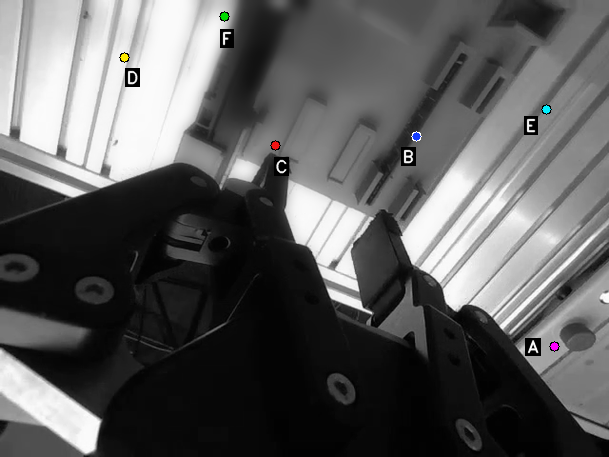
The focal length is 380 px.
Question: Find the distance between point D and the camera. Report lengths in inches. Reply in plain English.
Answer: That's 11.8 inches.

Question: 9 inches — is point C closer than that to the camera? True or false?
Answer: False.

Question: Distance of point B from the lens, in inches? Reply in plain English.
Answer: Somewhere near 11.6 inches.

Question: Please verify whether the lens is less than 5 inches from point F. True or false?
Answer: False.

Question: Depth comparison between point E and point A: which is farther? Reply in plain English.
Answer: Point A is further.

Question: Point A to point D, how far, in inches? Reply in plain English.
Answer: That's roughly 19.9 inches.

